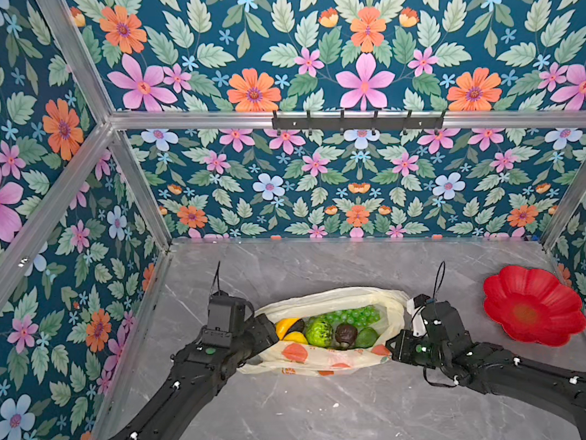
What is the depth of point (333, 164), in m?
1.065
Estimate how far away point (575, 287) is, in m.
1.145
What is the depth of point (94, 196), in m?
0.936
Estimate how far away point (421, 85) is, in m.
0.904
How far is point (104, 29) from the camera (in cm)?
81.0
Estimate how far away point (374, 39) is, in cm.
82.6
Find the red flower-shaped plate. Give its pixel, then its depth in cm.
(533, 305), 108.7 cm
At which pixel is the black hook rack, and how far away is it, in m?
(409, 123), 0.935 m
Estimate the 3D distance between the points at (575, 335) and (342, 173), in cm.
72.4
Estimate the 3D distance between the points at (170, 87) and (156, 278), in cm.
54.8
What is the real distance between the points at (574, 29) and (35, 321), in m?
1.206
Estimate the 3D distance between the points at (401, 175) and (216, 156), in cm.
49.5
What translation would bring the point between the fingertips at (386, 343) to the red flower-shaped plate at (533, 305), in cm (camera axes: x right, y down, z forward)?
41.9, -7.2, 17.6
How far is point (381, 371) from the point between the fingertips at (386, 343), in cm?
9.6
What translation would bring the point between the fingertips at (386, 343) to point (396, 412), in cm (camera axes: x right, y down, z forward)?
2.2, 15.4, -0.9
